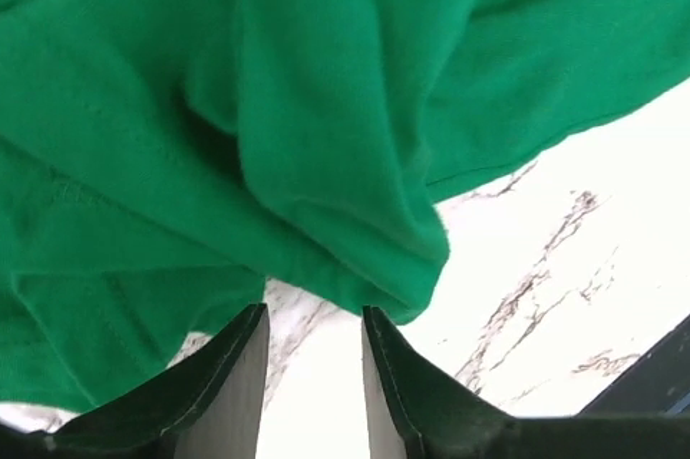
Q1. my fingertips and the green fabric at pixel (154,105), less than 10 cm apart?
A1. Yes.

